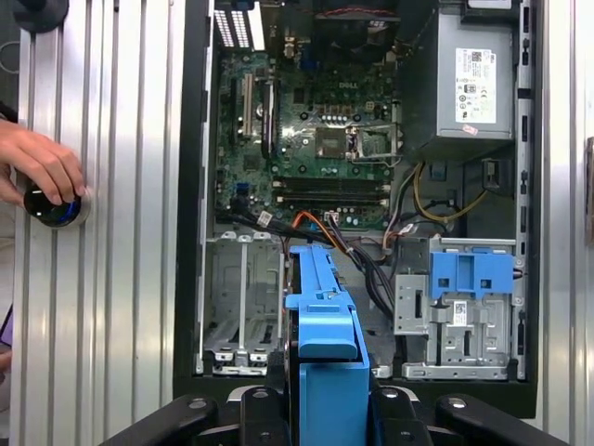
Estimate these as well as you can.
Operator: What's the distance to the black-and-blue knob at (x=57, y=210) from the camera position?
A: 48.5 cm
B: 143.1 cm
C: 83.3 cm
D: 28.2 cm
Robot: A
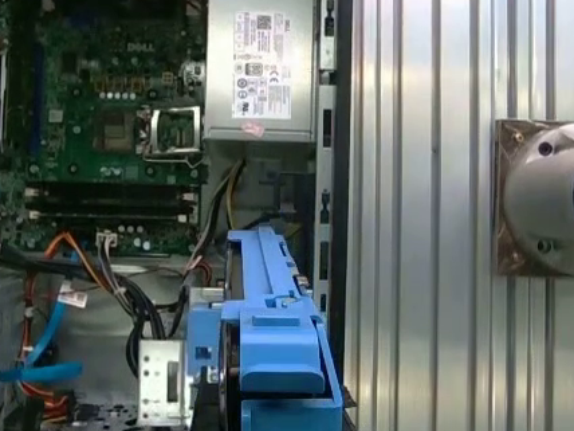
Operator: What's the distance to the surface at (x=260, y=216) from the camera position?
A: 30.4 cm
B: 10.3 cm
C: 17.7 cm
D: 52.3 cm
Robot: D
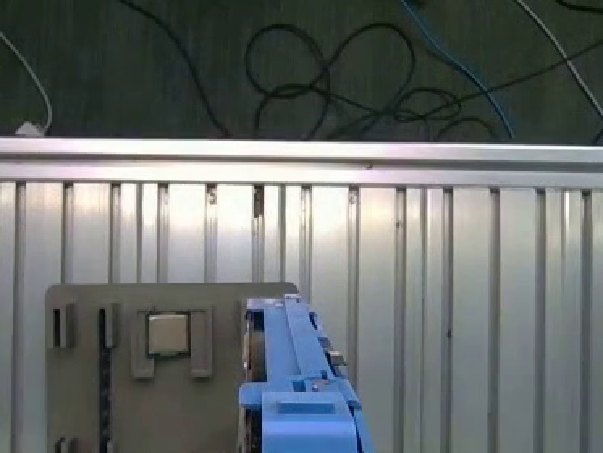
Operator: What's the distance to the surface at (x=261, y=55) from the camera position?
A: 141.5 cm
B: 292.8 cm
Robot: A
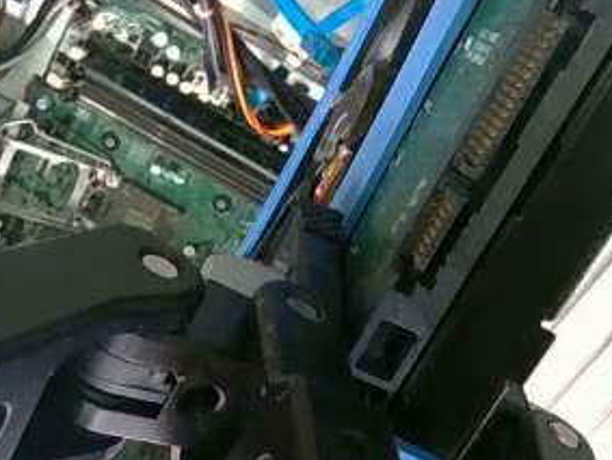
Operator: What's the distance to the surface at (x=184, y=260) from the camera position?
A: 21.1 cm
B: 38.4 cm
C: 11.6 cm
Robot: C
